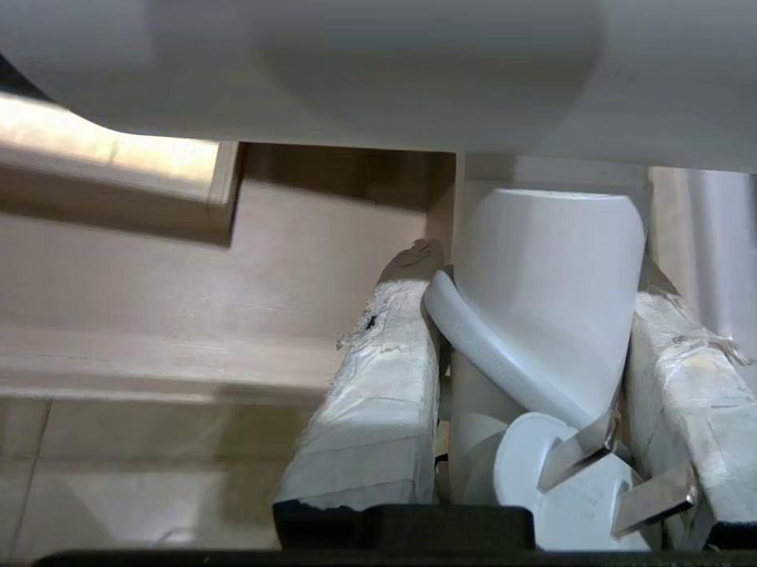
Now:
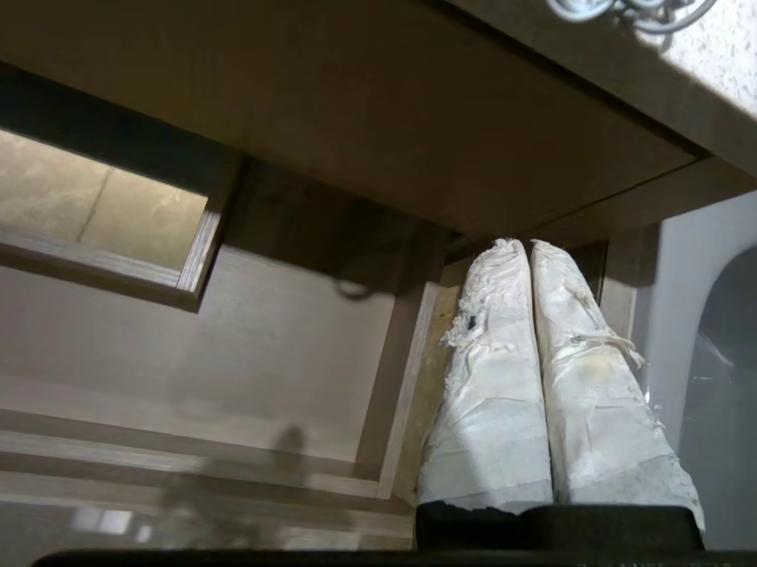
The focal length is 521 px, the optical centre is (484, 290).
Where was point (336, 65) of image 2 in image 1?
out of view
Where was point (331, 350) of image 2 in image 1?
[370, 272]
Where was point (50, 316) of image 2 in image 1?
[85, 263]
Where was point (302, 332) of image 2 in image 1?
[338, 257]
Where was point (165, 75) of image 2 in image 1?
out of view
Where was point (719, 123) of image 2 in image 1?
out of view
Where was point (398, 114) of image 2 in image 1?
out of view
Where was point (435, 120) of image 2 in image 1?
out of view
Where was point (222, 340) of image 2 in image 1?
[259, 272]
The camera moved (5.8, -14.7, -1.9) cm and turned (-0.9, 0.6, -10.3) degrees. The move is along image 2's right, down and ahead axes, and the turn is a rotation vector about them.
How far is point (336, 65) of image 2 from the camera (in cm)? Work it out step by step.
Same point in image 1: out of view, so can't triangulate
Depth by eye: about 34.3 cm
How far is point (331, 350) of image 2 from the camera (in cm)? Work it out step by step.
Same point in image 1: (370, 272)
Lens distortion: small
With the camera's turn undone = (370, 272) rotated by (0.9, -0.6, 10.3) degrees = (370, 243)
Shift in y = 243 - 350 = -107 px
Pixels from centre = 243 - 290 = -47 px
Depth = (focal length * move down - pixels from centre * move ahead) / shift = (521 * (-14.7) - (-47) * (-1.9)) / (-107) = (-7658.7 - 89.3) / (-107) = -7748 / (-107) = 72.4 cm
